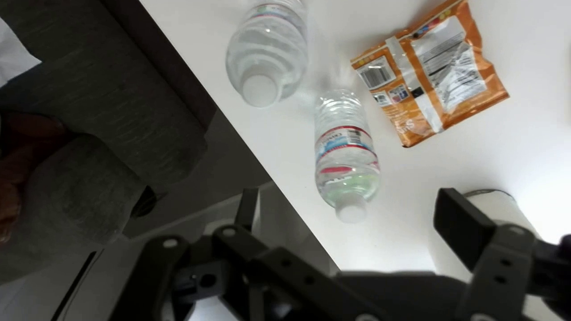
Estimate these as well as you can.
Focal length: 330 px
* **the white cap near [351, 203]_width:** 2.5 cm
* **3D distance between the creased orange snack bag near [429, 76] and the white cap near [351, 203]:** 19.7 cm
* **the bottle near [266, 55] distance from viewpoint:** 21.1 cm
